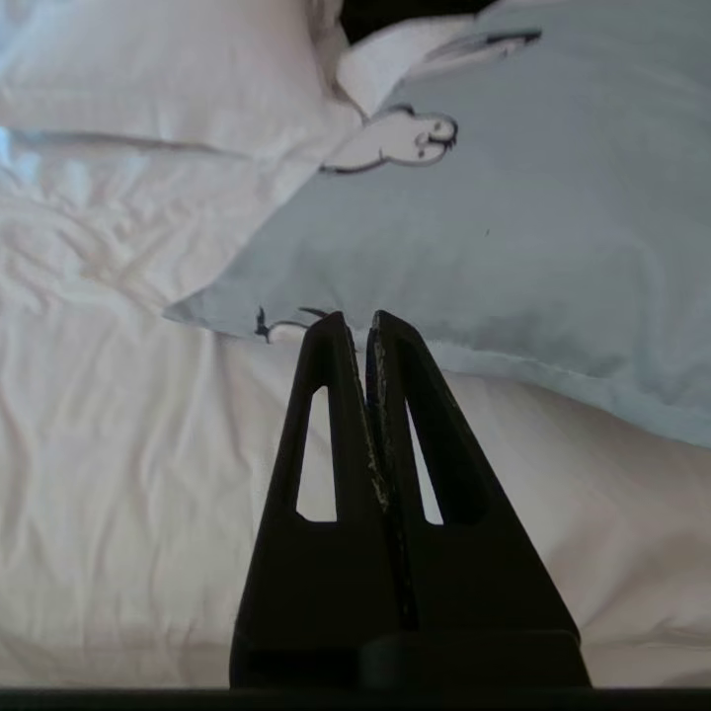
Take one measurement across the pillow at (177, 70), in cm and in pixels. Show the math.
Actual span: about 38.5 cm
Opposite edges: (4, 58), (325, 81)
Span in pixels = sqrt((325 - 4)^2 + (81 - 58)^2) = 322 px
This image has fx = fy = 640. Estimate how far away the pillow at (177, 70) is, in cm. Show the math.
Distance = focal length * actual span / span in pixels = 640 * 38.5 / 322 = 76.5 cm
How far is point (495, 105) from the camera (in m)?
0.36
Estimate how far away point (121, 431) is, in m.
0.51
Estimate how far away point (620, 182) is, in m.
0.30
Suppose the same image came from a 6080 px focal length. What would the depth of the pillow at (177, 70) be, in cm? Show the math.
Distance = focal length * actual span / span in pixels = 6080 * 38.5 / 322 = 727.0 cm
